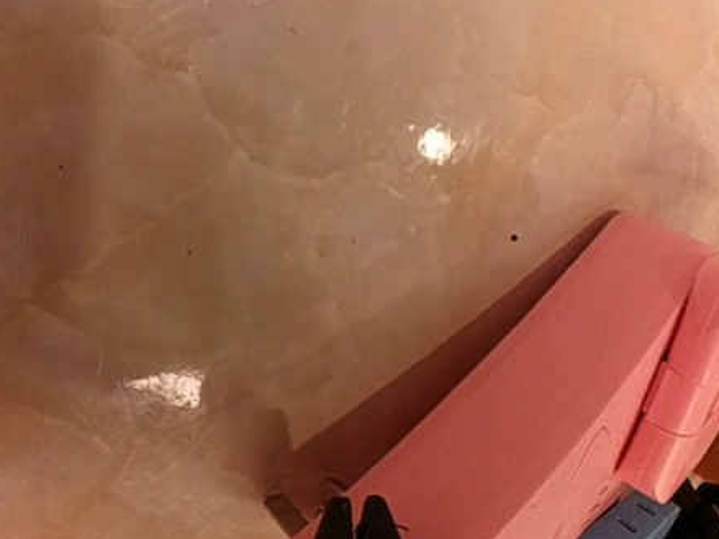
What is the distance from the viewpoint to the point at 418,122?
4.29 inches

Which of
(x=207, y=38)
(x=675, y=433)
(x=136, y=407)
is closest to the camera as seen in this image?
(x=207, y=38)

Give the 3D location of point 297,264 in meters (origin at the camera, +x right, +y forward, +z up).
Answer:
(-0.012, 0.109, 0.001)

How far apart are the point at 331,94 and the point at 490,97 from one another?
0.120ft

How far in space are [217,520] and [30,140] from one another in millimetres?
94

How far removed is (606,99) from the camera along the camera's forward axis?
0.133m

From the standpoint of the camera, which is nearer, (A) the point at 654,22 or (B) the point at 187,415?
(B) the point at 187,415

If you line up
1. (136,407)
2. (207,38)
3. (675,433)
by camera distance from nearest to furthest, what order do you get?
1. (207,38)
2. (136,407)
3. (675,433)

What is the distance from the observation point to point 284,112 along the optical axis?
0.095 meters

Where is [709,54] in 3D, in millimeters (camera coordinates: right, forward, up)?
(110, 149, 65)

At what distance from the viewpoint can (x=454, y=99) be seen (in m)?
0.111

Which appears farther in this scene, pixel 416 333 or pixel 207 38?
pixel 416 333

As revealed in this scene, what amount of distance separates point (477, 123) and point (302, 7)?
45mm

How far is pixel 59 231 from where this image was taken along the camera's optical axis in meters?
0.085

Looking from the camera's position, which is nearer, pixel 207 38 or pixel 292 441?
pixel 207 38

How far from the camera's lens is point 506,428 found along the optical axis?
0.112 m

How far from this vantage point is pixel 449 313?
13.4 cm

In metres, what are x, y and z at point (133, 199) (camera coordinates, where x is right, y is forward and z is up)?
(-0.037, 0.089, 0.011)

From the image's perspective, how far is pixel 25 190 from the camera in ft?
0.261

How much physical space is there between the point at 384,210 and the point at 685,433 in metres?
0.093

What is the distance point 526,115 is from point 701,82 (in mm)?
79

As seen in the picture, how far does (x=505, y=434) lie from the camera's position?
4.39 inches

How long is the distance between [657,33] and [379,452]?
13.3 cm
